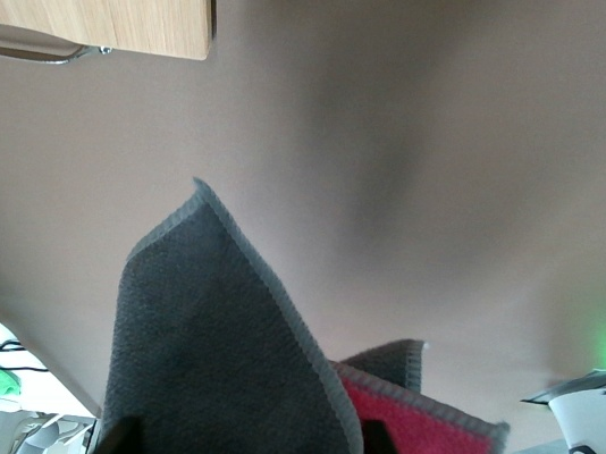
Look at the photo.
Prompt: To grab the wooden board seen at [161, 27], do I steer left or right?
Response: left

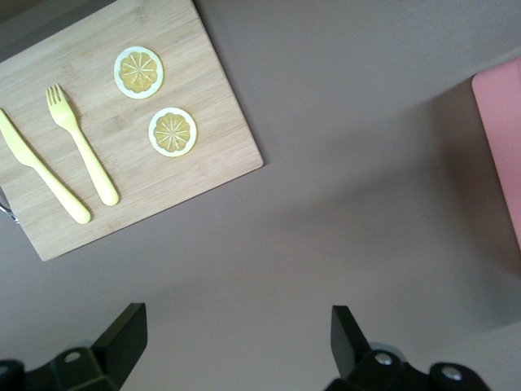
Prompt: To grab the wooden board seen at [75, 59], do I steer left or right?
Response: left

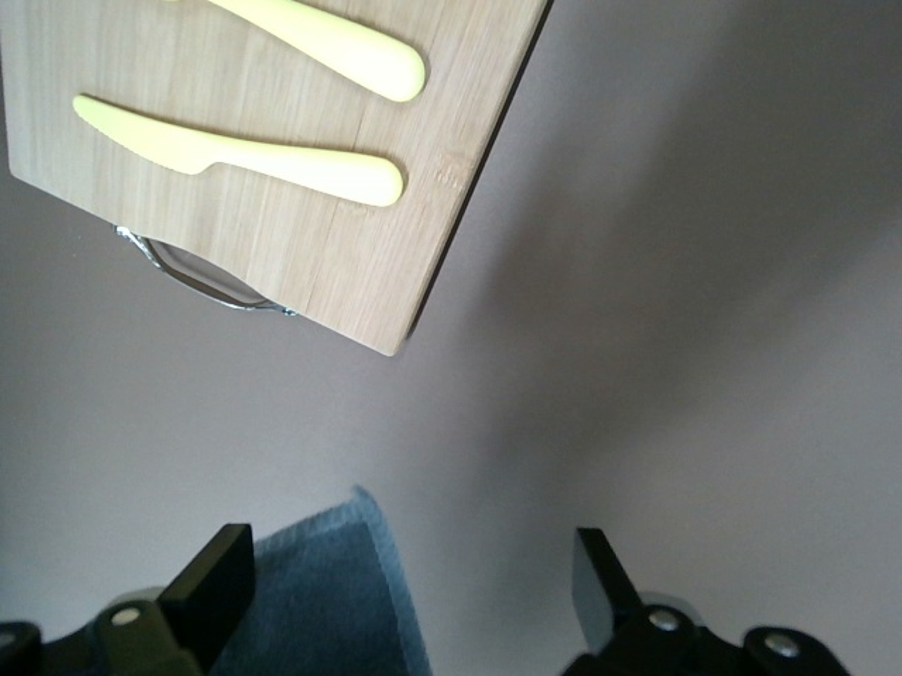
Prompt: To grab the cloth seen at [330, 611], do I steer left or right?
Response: left

